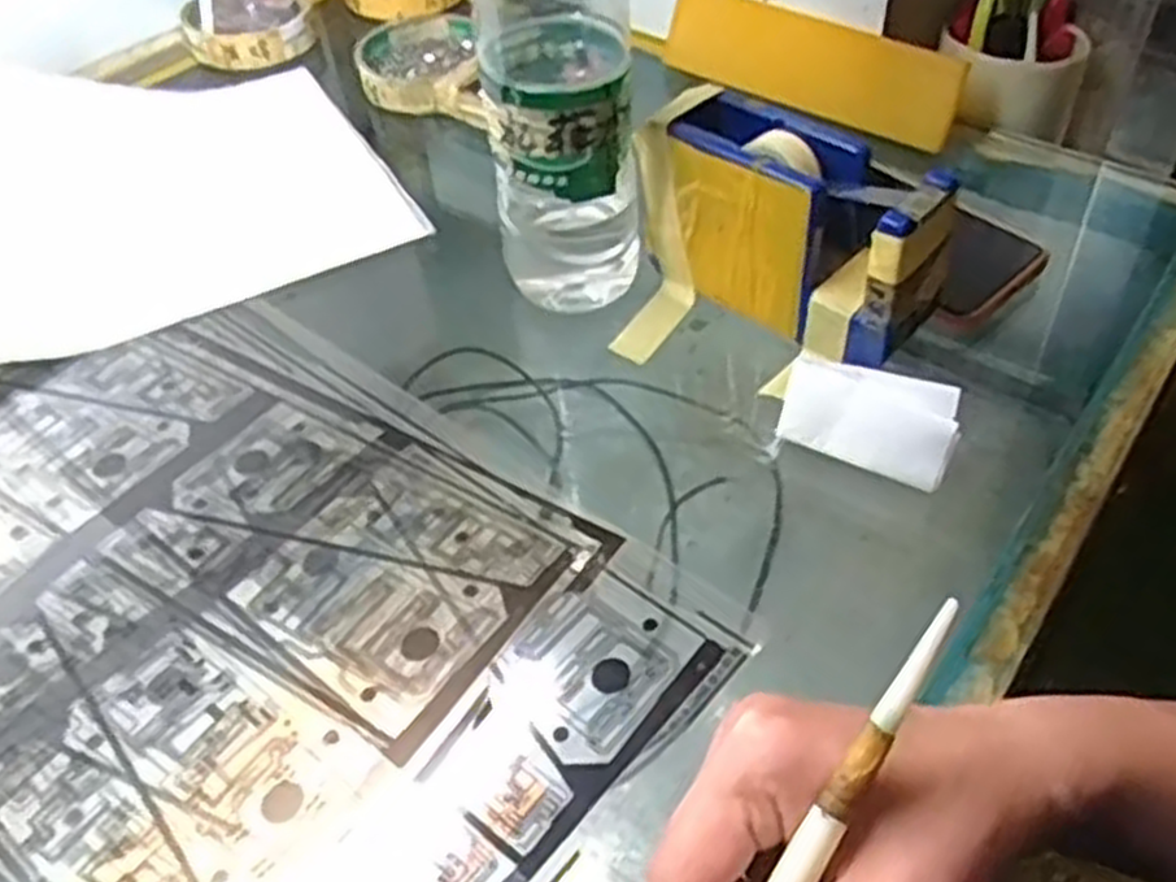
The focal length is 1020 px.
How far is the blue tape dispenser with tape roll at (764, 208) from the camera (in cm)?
45.4
